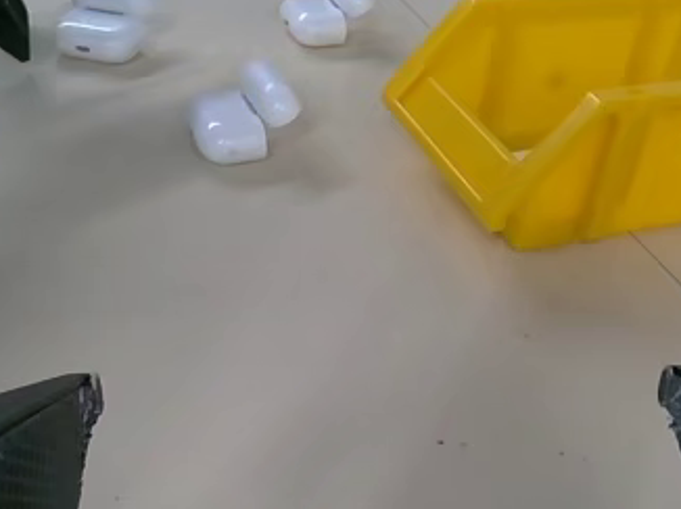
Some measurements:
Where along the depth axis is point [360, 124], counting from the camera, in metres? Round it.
about 0.48 metres
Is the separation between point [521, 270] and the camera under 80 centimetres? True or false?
true
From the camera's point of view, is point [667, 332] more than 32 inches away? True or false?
false
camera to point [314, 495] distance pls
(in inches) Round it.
about 11 inches
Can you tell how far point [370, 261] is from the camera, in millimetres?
about 374 millimetres
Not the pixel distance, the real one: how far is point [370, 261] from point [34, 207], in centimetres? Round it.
about 16 centimetres
